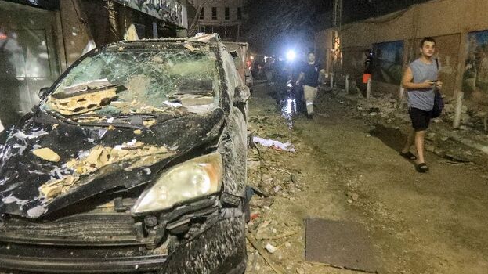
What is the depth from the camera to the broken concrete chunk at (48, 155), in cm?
218.4
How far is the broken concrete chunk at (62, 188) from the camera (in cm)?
188.3
